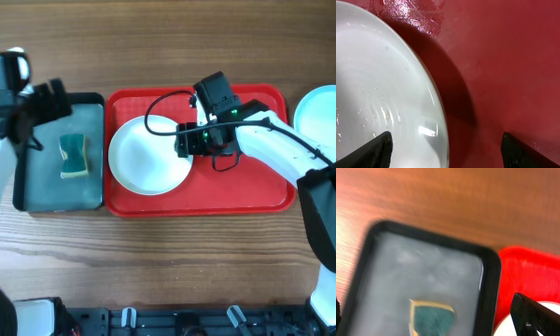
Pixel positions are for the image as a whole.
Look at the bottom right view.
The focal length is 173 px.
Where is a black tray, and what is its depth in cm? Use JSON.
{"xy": [488, 284], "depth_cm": 24.9}
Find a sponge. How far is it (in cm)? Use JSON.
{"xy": [432, 318], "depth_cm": 24.6}
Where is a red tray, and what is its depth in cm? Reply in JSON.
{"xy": [552, 273], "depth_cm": 28.2}
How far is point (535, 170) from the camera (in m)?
0.33
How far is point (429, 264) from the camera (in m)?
0.26
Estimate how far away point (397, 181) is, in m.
0.29
